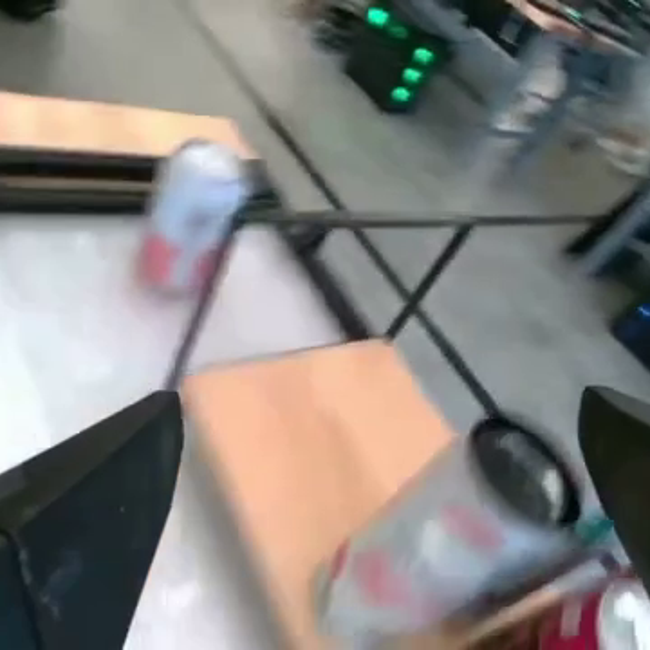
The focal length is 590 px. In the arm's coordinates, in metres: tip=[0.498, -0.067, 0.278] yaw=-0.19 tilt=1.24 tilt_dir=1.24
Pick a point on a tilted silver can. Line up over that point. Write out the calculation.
Tilted silver can: pixel (443, 524)
Spot straight below the gripper: below the picture
Error right in the picture ~ 0.087 m
Error up in the picture ~ 0.057 m
Picture right, in the arm's axes = (cos(yaw), sin(yaw)) = (cos(-0.19), sin(-0.19)) = (0.982, -0.189)
Picture up, in the arm's axes = (-sin(yaw), cos(yaw)) = (0.189, 0.982)
Move = error right * picture right + error up * picture up = 0.087 * (0.982, -0.189) + 0.057 * (0.189, 0.982) = (0.096, 0.040) m
Goal = tip + move = (0.498, -0.067) + (0.096, 0.040) = (0.594, -0.027) m
Length of the move = sqrt(0.096**2 + 0.040**2) = 0.104 m
Lined up before moving (within 0.02 m)? 0.104 >= 0.02, so no
